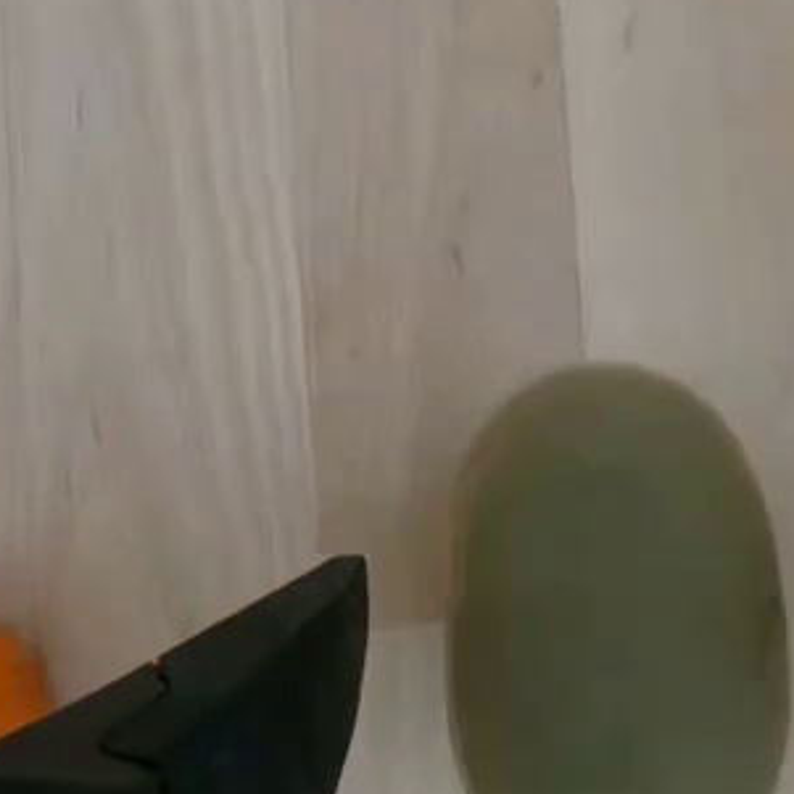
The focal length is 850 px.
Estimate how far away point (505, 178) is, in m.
0.150
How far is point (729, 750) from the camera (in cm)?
14.0
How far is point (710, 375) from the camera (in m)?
0.151
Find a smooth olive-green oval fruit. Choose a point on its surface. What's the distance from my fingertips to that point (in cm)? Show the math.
Where the fingertips would meet: at (597, 586), depth ≈ 10.9 cm
Smooth olive-green oval fruit: at (621, 626), depth ≈ 13.7 cm
Ahead = object depth - fingertip depth = 13.7 - 10.9 = 2.8 cm
Right of the fingertips ≈ 0.7 cm
Down from the fingertips ≈ 1.1 cm
Straight-line distance = sqrt(ahead^2 + right^2 + down^2) = sqrt(2.8^2 + 0.7^2 + 1.1^2) = 3.1 cm
